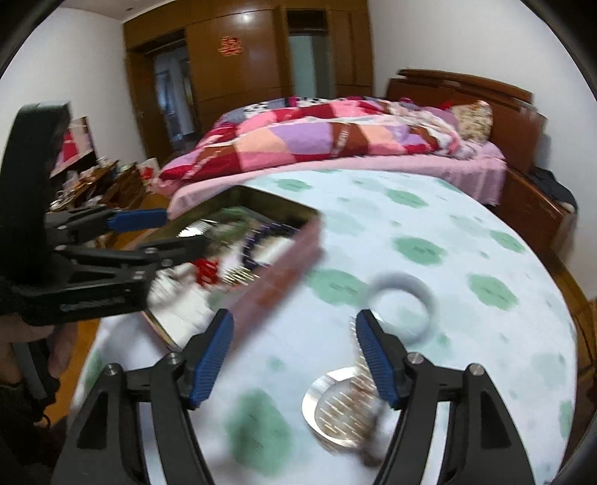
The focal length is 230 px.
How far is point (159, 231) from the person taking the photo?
233 millimetres

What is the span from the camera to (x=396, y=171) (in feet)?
2.881

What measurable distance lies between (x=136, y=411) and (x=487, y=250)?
361mm

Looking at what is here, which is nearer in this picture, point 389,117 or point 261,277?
point 261,277

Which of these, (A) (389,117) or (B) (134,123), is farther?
(B) (134,123)

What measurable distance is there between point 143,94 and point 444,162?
12.207 feet

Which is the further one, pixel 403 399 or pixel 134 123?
pixel 134 123

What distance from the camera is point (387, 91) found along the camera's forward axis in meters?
2.083

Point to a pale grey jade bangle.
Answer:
[400,307]

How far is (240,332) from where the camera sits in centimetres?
18.1

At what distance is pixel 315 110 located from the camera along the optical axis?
3.409 feet

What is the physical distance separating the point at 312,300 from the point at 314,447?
131 millimetres

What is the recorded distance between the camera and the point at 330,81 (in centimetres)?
254.3

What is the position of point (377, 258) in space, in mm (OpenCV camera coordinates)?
(96, 4, 242)

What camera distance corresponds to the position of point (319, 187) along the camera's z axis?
1.204ft

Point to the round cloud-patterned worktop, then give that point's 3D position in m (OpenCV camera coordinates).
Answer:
(429, 224), at (0.190, -0.042, 0.272)

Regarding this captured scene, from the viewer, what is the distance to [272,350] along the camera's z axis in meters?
0.173

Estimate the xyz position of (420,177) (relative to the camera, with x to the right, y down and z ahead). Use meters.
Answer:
(0.245, -0.147, 0.368)

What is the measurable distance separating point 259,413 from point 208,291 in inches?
5.00
